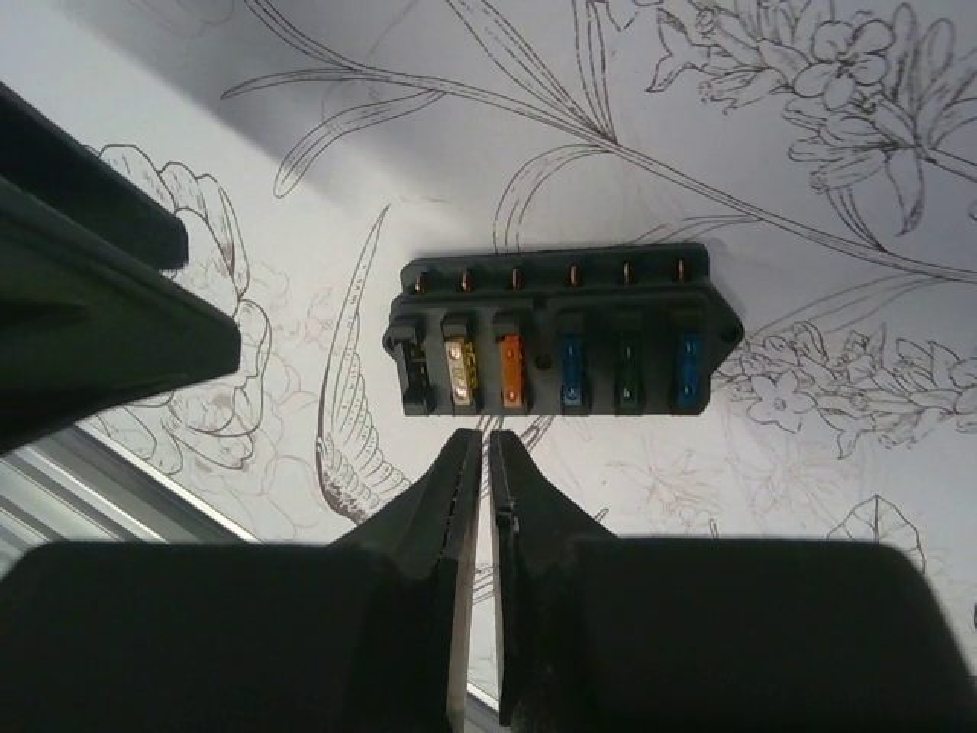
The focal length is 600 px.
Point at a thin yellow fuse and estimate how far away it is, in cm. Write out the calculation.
Position in the image: (463, 370)
Edge pixels: (458, 338), (467, 405)
Span in pixels = √((467 − 458)² + (405 − 338)²) = 68 px
True span ≈ 2.0 cm
Distance = focal length × true span / span in pixels = 600 × 2.0 / 68 = 17.6 cm
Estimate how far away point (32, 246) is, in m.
0.09
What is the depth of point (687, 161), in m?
0.17
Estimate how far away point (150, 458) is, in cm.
25.7
